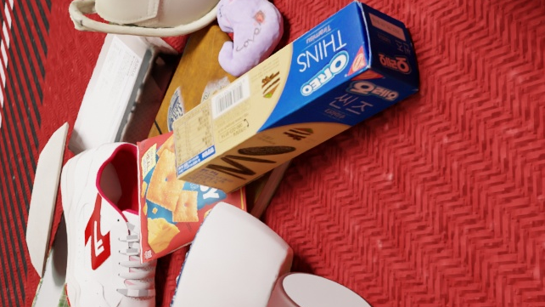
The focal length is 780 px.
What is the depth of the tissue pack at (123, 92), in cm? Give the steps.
Edge pixels: (123, 35), (79, 153)
Real span ≈ 14.8 cm
Span in the image = √((123 − 79)² + (153 − 35)²) = 126 px
Distance from the camera = focal length × real span / span in the image = 780 × 14.8 / 126 = 91.6 cm
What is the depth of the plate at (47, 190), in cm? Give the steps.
Edge pixels: (63, 123), (38, 274)
Real span ≈ 18.3 cm
Span in the image = √((63 − 38)² + (274 − 123)²) = 153 px
Distance from the camera = focal length × real span / span in the image = 780 × 18.3 / 153 = 93.3 cm
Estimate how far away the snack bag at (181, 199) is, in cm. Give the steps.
Edge pixels: (170, 131), (170, 253)
Real span ≈ 11.3 cm
Span in the image = 253 − 131 = 122 px
Distance from the camera = focal length × real span / span in the image = 780 × 11.3 / 122 = 72.2 cm
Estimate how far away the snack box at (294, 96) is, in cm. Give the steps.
Edge pixels: (175, 161), (408, 34)
Real span ≈ 20.1 cm
Span in the image = √((408 − 175)² + (161 − 34)²) = 265 px
Distance from the camera = focal length × real span / span in the image = 780 × 20.1 / 265 = 59.2 cm
